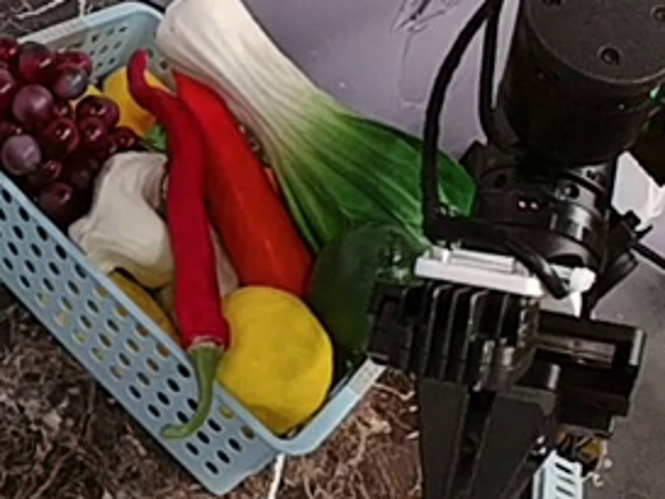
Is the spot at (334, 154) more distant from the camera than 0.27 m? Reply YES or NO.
YES
